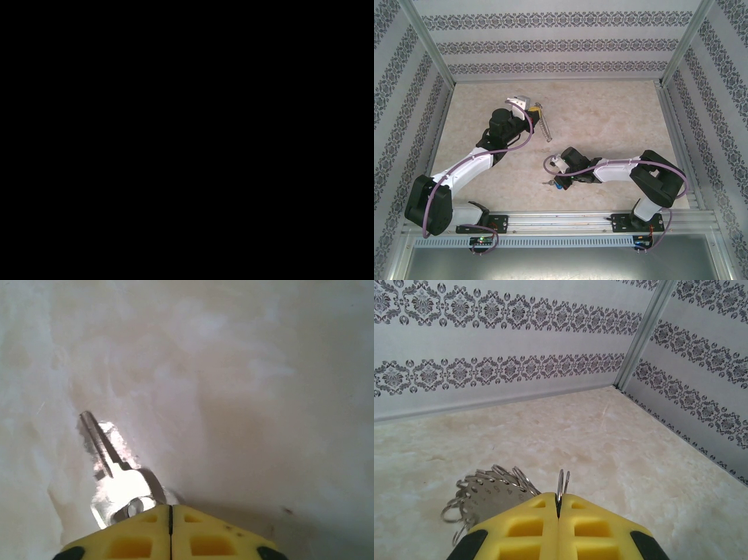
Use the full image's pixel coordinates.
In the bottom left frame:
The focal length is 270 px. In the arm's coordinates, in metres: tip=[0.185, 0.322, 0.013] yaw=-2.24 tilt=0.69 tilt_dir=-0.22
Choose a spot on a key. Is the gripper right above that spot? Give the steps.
Key: at (112, 464)
Spot straight below the gripper: (174, 517)
Error right in the image ≈ -0.026 m
Error up in the image ≈ 0.018 m
Image right, in the arm's axes = (cos(yaw), sin(yaw)) = (cos(-2.24), sin(-2.24)) = (-0.620, -0.784)
Image up, in the arm's axes = (-sin(yaw), cos(yaw)) = (0.784, -0.620)
Move = error right · image right + error up · image up = -0.026 · (-0.620, -0.784) + 0.018 · (0.784, -0.620) = (0.030, 0.009) m
Target = tip + move = (0.185, 0.322) + (0.030, 0.009) = (0.215, 0.331) m
Length of the move = √(0.030² + 0.009²) = 0.031 m
Lined up (within 0.02 m)? 0.031 ≥ 0.02, so no
